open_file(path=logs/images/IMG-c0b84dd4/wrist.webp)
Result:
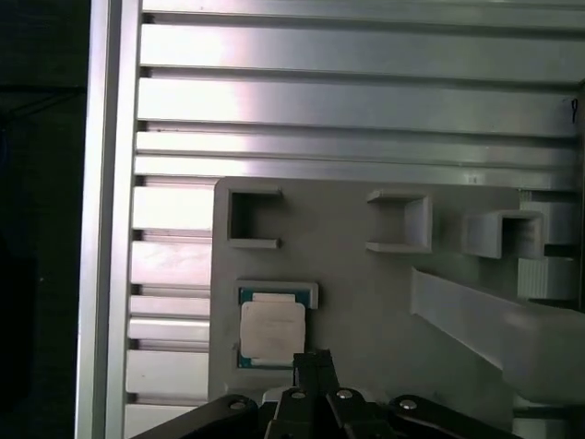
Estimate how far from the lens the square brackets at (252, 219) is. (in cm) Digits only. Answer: 25.9
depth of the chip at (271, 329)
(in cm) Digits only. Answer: 24.3
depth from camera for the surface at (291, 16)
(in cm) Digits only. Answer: 26.9
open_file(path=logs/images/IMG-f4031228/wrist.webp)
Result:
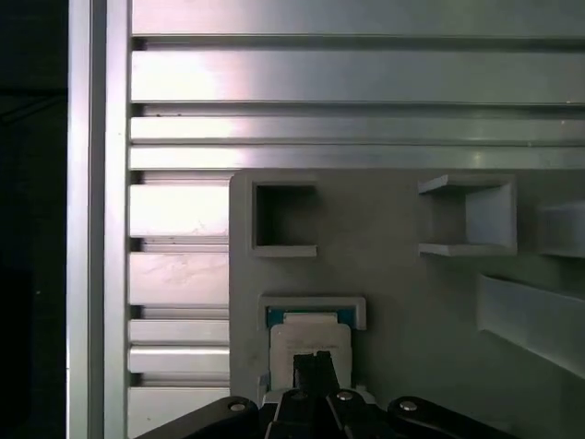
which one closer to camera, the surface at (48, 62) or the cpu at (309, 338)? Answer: cpu at (309, 338)
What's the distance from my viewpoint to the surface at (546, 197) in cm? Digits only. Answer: 20.9
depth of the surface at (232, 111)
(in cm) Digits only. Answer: 21.8
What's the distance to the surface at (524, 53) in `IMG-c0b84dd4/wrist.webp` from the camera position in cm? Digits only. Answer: 26.8
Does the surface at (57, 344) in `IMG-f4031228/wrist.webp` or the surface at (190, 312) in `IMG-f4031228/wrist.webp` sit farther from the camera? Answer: surface at (57, 344) in `IMG-f4031228/wrist.webp`
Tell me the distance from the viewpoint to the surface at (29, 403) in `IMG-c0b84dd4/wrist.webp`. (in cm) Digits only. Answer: 109.7
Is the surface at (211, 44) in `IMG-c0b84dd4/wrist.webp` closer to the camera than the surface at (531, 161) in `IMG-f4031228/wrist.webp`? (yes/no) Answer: no
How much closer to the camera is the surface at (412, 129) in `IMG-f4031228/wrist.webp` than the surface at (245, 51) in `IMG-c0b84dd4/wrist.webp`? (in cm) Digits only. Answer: 5.1
